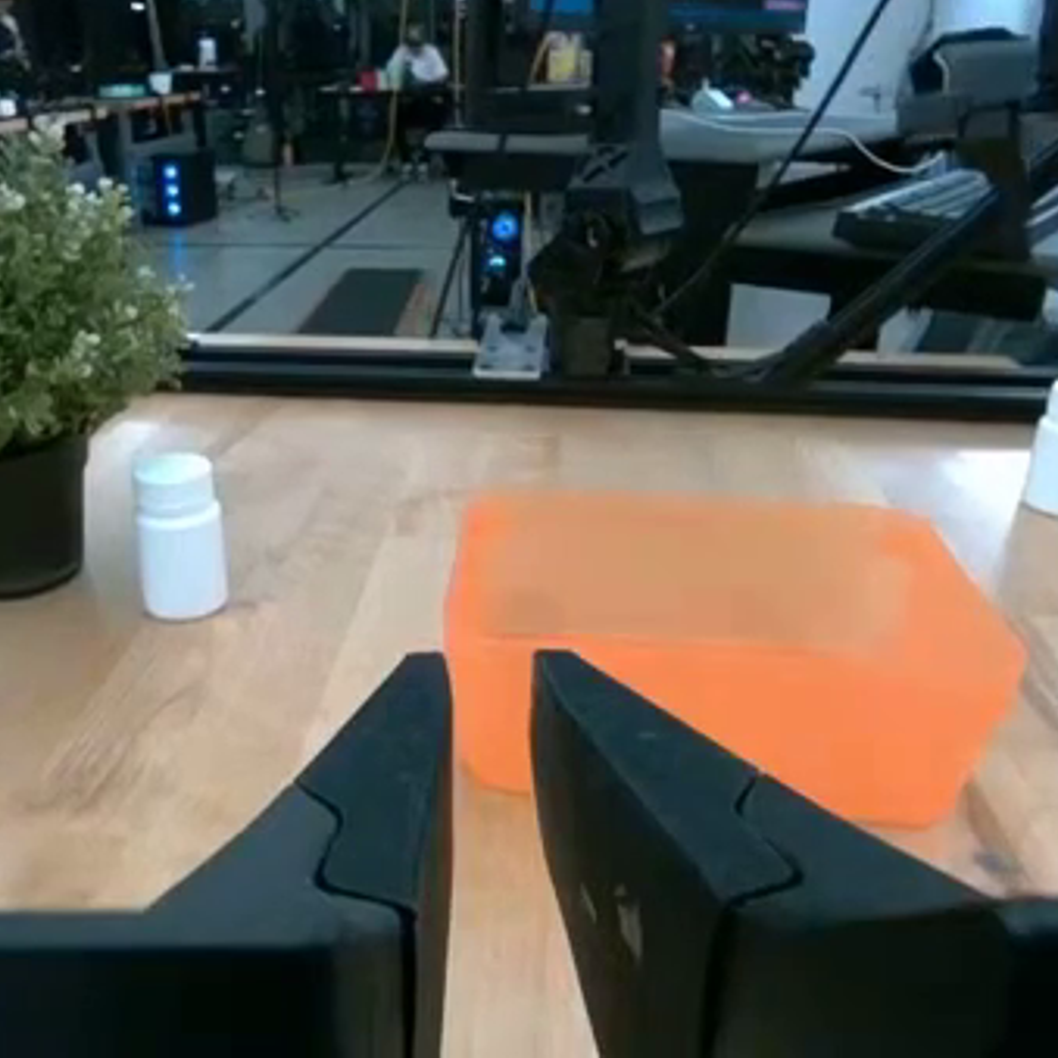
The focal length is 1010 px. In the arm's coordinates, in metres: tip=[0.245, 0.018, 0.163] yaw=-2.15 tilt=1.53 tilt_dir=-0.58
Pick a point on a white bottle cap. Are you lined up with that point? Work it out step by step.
White bottle cap: pixel (176, 475)
Where the gripper would land, going straight down: below the image
Offset right in the image ≈ -0.105 m
Offset up in the image ≈ 0.320 m
Image right, in the arm's axes = (cos(yaw), sin(yaw)) = (cos(-2.15), sin(-2.15)) = (-0.547, -0.837)
Image up, in the arm's axes = (-sin(yaw), cos(yaw)) = (0.837, -0.547)
Move = offset right · image right + offset up · image up = -0.105 · (-0.547, -0.837) + 0.320 · (0.837, -0.547) = (0.325, -0.087) m
Target = tip + move = (0.245, 0.018) + (0.325, -0.087) = (0.570, -0.069) m
Length of the move = √(0.325² + (-0.087)²) = 0.336 m
Lined up (within 0.02 m)? 0.336 ≥ 0.02, so no
